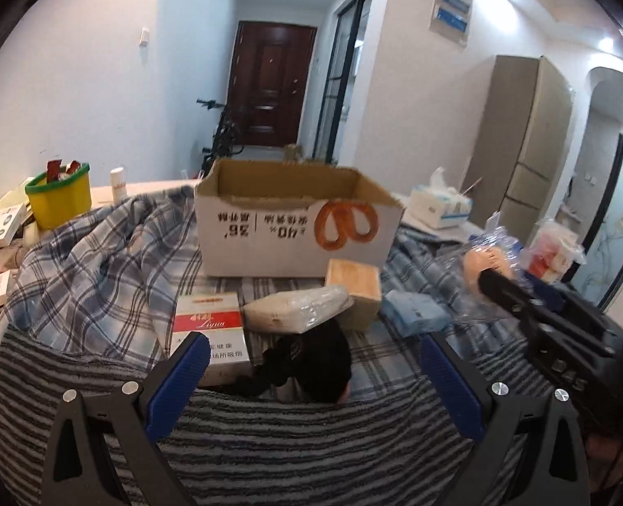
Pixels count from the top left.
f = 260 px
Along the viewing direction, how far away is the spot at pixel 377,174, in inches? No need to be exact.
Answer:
~63 inches
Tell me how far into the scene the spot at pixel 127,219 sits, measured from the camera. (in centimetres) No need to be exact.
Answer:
~28 centimetres
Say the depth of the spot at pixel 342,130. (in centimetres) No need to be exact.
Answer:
~231 centimetres
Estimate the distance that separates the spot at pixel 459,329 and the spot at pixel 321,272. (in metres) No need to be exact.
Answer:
~0.17 metres
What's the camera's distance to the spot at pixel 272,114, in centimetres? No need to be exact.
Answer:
~354 centimetres
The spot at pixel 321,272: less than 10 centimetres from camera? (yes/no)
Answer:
no
